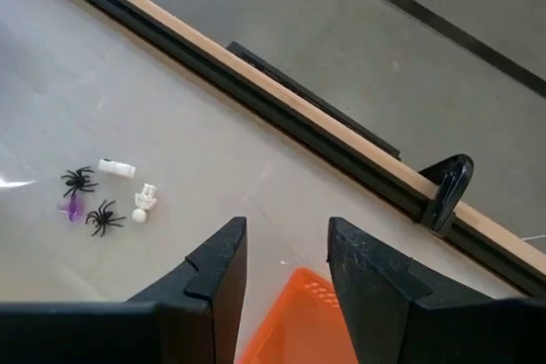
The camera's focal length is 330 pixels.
Along the image's vertical axis, the orange basket near (300, 337) is displaced from the small white ball near (139, 216) in this direction: down.
The small white ball near (139, 216) is out of line with the gripper, and to fix that it must be moved in the image to the right.
The side of the image the small white ball near (139, 216) must move toward to reach the orange basket near (300, 337) is the right.
